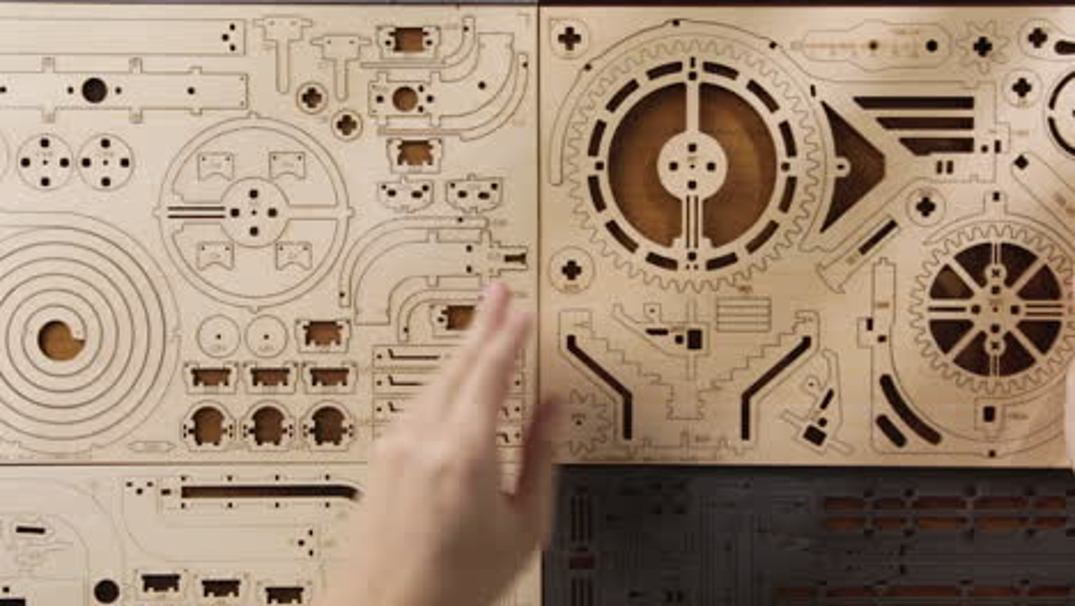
Not the length, the width: how wide is the large gear at column 692, row 154? No need to be exact. The large gear at column 692, row 154 measures 14 centimeters across.
How far away from the viewer does the large gear at column 692, row 154 sit? No need to be exact. The depth at the large gear at column 692, row 154 is 93 centimeters.
